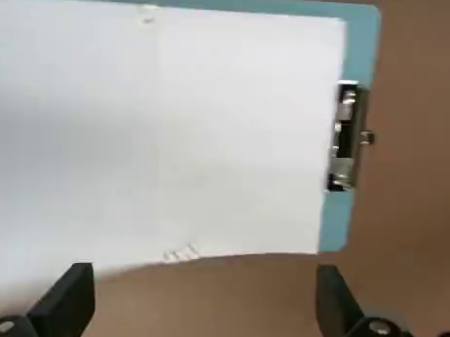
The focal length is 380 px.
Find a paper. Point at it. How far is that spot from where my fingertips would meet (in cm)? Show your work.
Where the fingertips would meet: at (207, 270), depth ≈ 15.6 cm
Paper: at (130, 132), depth ≈ 30.9 cm
Forward = object depth - fingertip depth = 30.9 - 15.6 = 15.3 cm
Right of the fingertips ≈ -7.2 cm
Down from the fingertips ≈ -6.3 cm
Straight-line distance = √(forward² + right² + down²) = √(15.3² + (-7.2)² + (-6.3)²) = 18.0 cm
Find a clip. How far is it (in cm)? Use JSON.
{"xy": [345, 137], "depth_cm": 32.1}
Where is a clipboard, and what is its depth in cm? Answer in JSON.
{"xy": [357, 45], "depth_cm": 30.7}
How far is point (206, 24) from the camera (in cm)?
29.3
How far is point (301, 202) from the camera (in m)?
0.34
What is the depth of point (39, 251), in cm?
32.9
